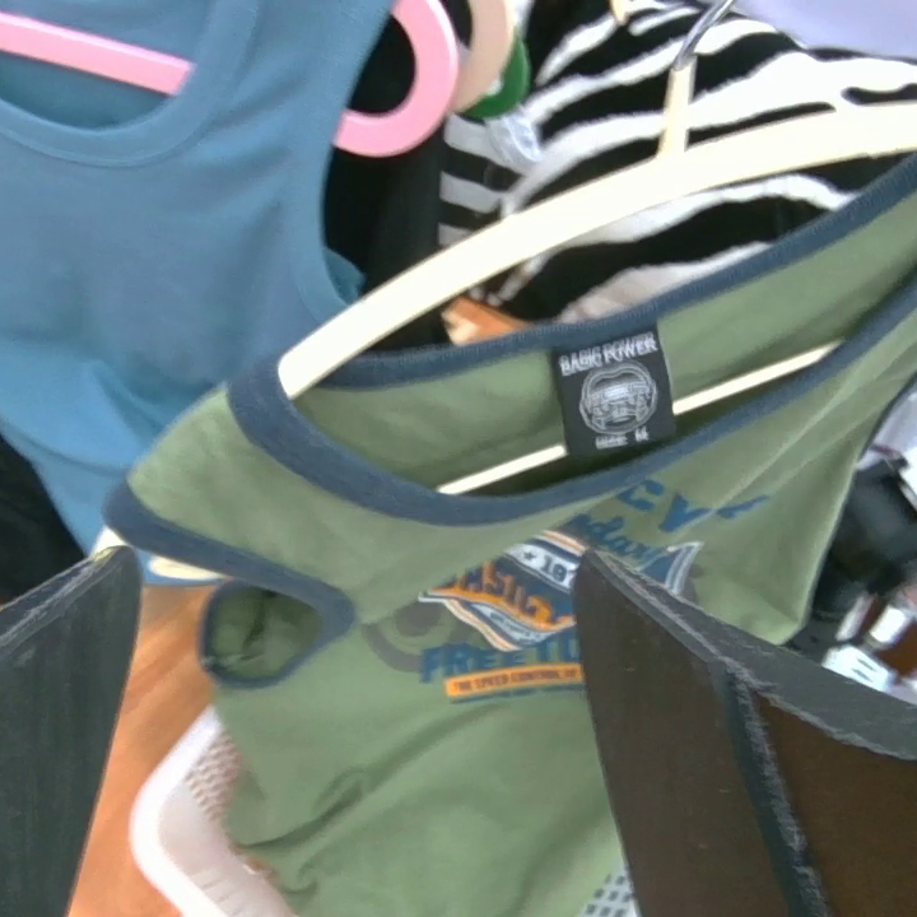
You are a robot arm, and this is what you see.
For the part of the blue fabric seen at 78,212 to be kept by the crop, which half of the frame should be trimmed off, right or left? right
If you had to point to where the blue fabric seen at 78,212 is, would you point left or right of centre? left
